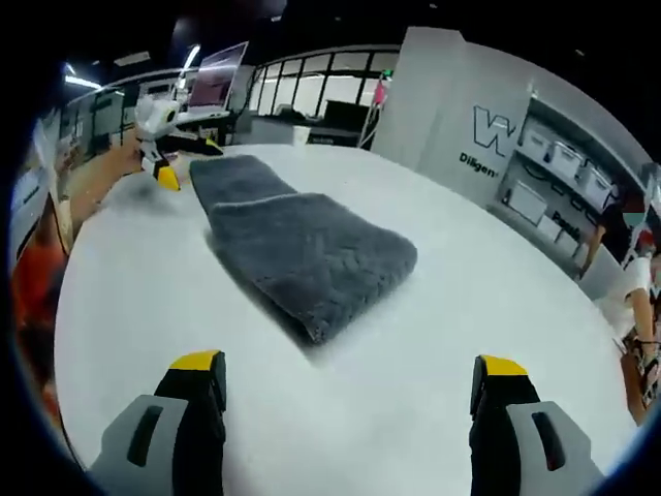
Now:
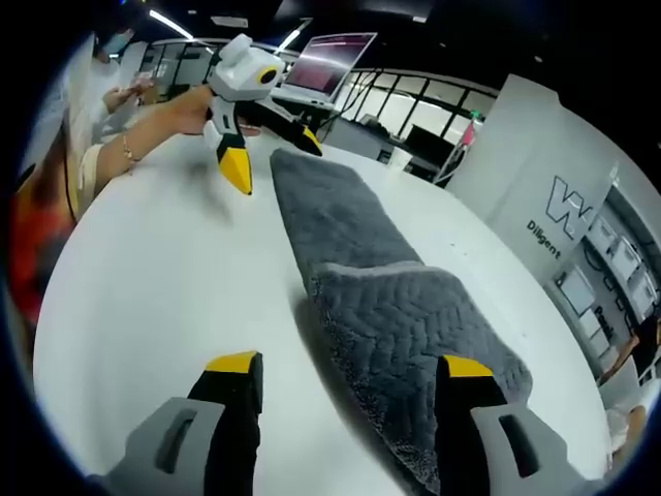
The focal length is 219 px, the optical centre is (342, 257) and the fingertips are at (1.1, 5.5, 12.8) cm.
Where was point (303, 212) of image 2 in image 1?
[212, 192]
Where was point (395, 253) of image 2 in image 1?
[278, 195]
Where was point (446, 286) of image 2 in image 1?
[314, 202]
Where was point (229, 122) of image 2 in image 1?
[156, 154]
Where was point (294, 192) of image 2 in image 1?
[207, 183]
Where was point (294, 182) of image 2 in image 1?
[206, 177]
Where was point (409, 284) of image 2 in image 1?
[281, 206]
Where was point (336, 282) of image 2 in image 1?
[220, 211]
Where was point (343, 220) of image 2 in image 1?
[240, 189]
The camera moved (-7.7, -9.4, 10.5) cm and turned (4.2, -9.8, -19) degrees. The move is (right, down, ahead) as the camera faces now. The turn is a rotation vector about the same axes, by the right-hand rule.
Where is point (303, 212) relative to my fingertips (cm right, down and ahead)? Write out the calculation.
Match in image 1: (212, 192)
Lens distortion: too large to triangulate
Depth ≈ 25.9 cm
Right of the camera ≈ -4.8 cm
Down from the camera ≈ -5.5 cm
From the fingertips = (right, down, depth) - fingertips = (-4.8, -5.5, 25.9) - (1.1, 5.5, 12.8) = (-5.9, -11.0, 13.1) cm
Between the fingers? no
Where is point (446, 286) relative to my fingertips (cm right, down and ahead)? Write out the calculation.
Match in image 1: (314, 202)
Lens distortion: too large to triangulate
Depth ≈ 20.3 cm
Right of the camera ≈ 10.5 cm
Down from the camera ≈ 3.0 cm
From the fingertips = (right, down, depth) - fingertips = (10.5, 3.0, 20.3) - (1.1, 5.5, 12.8) = (9.4, -2.5, 7.5) cm
Between the fingers? no
